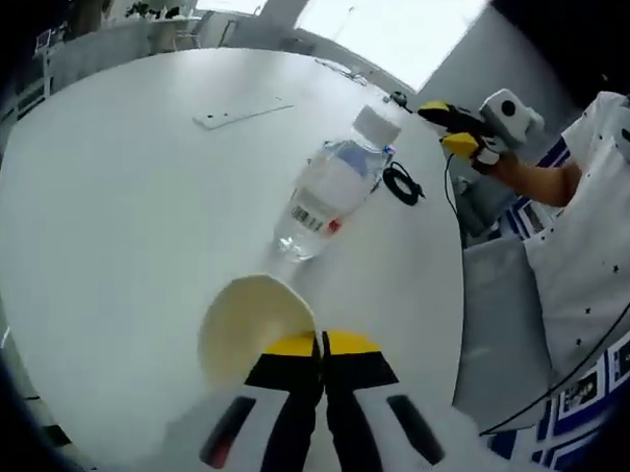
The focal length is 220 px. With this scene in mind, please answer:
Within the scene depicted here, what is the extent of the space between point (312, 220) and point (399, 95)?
1.838m

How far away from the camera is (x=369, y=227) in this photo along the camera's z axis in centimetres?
34.2

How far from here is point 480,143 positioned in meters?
0.187

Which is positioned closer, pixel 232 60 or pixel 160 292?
pixel 160 292

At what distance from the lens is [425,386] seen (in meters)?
0.217

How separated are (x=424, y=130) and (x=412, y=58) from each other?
1296mm

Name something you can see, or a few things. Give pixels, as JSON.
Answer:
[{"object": "clear water bottle", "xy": [331, 191]}, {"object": "paper cup", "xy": [254, 318]}, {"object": "white table", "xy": [118, 215]}]

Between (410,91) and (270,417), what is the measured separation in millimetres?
2623

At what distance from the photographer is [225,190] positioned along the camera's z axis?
260 millimetres

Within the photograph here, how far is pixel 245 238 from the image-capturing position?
0.237 meters

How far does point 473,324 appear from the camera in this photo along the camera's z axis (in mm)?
327

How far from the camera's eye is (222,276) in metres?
0.202

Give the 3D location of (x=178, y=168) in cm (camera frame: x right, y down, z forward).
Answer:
(-18.5, -9.1, 24.4)

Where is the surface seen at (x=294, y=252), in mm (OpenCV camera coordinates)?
(-22, 18, 233)

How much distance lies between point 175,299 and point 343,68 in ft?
6.615

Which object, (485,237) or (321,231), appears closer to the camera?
(321,231)

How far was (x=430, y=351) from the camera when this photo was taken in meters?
0.253

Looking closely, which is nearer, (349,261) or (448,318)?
(349,261)
